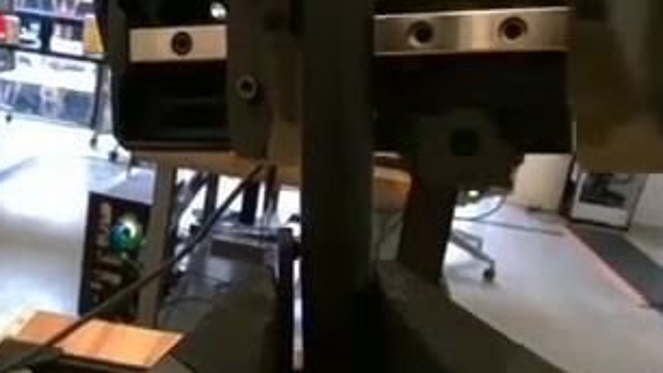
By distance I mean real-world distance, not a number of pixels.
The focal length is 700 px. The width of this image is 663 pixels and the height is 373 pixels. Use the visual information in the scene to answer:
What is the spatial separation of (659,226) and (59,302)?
3611 millimetres

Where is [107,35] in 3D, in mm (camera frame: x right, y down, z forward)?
(-60, -40, 181)

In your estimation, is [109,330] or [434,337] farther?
[109,330]

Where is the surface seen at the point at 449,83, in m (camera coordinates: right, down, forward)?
(0.025, -0.022, 0.153)

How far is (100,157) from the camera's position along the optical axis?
3.93 m

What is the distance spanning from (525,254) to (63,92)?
8.790 feet

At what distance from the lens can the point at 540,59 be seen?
0.487ft

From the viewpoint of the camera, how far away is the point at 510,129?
0.15m

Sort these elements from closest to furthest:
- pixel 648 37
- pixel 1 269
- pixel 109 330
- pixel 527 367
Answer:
pixel 527 367 → pixel 648 37 → pixel 109 330 → pixel 1 269

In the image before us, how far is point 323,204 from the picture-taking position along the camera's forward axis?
95 millimetres

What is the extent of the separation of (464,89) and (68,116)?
13.397ft

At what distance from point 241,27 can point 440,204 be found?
444mm

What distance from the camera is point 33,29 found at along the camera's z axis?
11.786 ft

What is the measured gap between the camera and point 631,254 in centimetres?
398.1

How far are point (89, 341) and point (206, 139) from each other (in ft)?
1.95

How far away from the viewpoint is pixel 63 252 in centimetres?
271.4

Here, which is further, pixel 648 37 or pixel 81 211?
pixel 81 211

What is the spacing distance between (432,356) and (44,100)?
4.17 metres

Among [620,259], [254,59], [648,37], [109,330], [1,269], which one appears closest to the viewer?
[648,37]

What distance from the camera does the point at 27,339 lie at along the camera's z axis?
2.207ft

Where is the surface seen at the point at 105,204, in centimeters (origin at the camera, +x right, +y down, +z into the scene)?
(-73.6, 6.0, 222.0)

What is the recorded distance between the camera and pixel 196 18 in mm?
179
